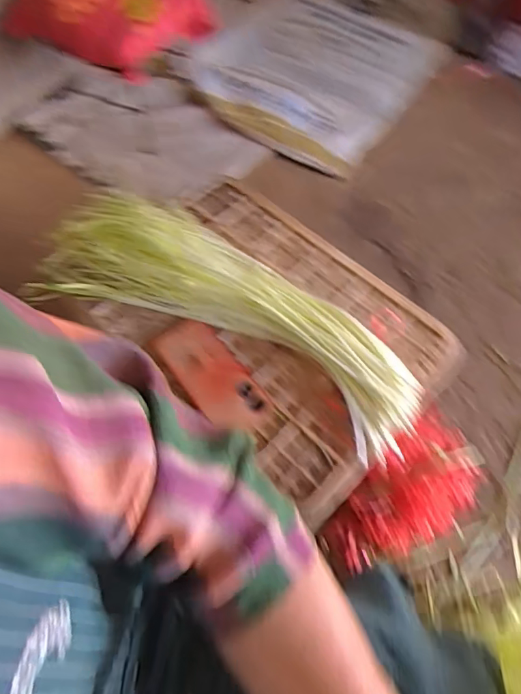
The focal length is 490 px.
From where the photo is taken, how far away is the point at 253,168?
1.117 meters

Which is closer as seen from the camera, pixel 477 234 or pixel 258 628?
pixel 258 628

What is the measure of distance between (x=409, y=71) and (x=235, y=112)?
56.0 cm

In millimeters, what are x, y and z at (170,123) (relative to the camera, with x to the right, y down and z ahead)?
(-205, -506, 1115)

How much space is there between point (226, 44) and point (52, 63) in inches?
15.32

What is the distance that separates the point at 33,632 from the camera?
0.719 feet

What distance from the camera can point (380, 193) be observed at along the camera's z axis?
108.4cm

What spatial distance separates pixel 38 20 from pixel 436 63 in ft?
3.274

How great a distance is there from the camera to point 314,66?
4.365ft

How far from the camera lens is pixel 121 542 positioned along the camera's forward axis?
0.243 metres

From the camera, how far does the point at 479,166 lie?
3.581 ft

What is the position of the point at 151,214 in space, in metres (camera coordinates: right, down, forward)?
(-0.154, -0.188, 0.697)

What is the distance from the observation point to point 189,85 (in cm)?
119.9

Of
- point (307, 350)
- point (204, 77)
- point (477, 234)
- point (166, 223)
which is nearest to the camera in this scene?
point (307, 350)

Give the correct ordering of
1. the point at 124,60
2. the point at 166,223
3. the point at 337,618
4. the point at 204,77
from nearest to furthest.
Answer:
the point at 337,618 → the point at 166,223 → the point at 124,60 → the point at 204,77

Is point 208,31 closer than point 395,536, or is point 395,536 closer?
point 395,536

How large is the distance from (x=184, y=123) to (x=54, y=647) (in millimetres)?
1087

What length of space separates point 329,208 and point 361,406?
618mm

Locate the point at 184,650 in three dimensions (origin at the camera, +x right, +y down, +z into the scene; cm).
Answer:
(-5.8, 23.0, 37.3)

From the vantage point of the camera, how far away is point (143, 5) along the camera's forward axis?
0.913m

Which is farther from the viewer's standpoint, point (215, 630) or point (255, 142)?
point (255, 142)

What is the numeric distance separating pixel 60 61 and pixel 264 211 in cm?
61.7

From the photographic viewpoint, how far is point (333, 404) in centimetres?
60.5
